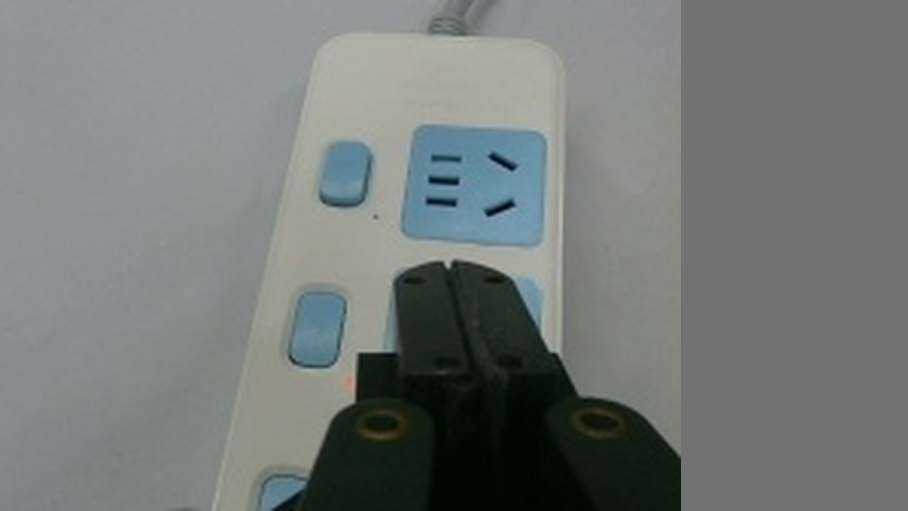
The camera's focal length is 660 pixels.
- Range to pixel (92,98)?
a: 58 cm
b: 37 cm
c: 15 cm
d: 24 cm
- d: 24 cm
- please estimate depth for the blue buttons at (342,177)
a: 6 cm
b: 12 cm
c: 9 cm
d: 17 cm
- d: 17 cm
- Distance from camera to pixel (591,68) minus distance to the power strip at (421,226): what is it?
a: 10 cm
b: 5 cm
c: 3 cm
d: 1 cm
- b: 5 cm
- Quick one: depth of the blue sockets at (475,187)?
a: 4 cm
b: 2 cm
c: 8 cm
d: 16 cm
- d: 16 cm
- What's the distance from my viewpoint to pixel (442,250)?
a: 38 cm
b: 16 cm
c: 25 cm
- b: 16 cm
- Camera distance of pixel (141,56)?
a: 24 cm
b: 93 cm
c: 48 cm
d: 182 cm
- a: 24 cm
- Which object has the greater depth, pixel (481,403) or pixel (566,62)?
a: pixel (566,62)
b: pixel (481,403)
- a: pixel (566,62)
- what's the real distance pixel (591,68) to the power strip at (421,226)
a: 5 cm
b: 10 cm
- b: 10 cm
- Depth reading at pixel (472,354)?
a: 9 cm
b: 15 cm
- a: 9 cm
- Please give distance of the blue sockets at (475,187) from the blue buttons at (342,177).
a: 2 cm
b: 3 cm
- b: 3 cm
